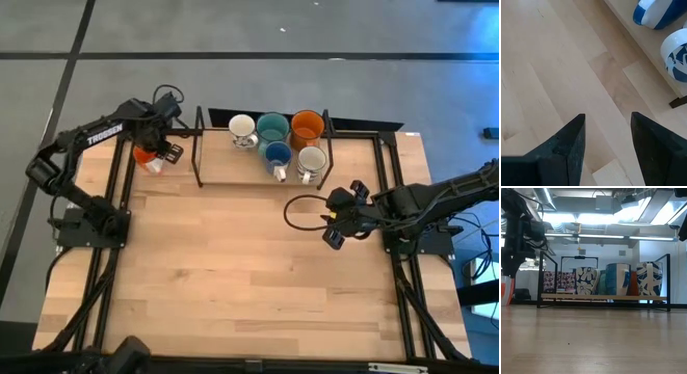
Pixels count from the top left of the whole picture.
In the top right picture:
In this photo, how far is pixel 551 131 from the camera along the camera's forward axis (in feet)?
0.90

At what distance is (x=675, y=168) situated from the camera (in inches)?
2.38

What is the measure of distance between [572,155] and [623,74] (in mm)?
265

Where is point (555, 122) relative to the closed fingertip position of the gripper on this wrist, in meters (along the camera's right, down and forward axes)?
(-0.075, 0.030, 0.171)

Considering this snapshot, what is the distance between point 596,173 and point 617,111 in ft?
0.34

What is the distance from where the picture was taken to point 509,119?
0.28 metres

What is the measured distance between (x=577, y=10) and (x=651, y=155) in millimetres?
347

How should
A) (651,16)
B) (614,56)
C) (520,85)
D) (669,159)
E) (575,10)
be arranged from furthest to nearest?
(575,10)
(614,56)
(520,85)
(651,16)
(669,159)

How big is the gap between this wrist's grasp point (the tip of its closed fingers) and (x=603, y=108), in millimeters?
183

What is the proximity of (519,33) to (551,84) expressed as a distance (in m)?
0.13

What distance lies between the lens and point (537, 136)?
0.890 ft

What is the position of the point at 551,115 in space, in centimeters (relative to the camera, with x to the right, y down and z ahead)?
(-7.2, 3.7, 28.4)

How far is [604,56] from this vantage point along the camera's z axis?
0.32 meters

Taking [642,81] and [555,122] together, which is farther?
[642,81]

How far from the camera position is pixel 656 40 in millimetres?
285

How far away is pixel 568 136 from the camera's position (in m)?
0.07

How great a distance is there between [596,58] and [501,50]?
7.10 inches

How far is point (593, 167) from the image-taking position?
0.26 metres

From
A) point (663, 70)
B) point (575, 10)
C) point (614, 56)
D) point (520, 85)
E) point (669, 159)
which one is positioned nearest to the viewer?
point (669, 159)

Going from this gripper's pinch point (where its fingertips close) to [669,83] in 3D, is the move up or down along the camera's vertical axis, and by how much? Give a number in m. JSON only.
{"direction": "up", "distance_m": 0.034}

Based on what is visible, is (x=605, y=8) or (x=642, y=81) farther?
(x=605, y=8)

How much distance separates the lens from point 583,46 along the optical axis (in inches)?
12.91

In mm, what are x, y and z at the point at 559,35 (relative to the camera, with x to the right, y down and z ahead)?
(-69, -114, 332)

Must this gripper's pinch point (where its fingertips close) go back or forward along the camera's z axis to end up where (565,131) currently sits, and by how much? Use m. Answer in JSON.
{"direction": "back", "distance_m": 0.033}

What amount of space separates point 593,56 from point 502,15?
20.7 cm

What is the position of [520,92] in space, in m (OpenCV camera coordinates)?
(-0.129, -0.001, 0.293)

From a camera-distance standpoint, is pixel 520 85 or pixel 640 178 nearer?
pixel 640 178
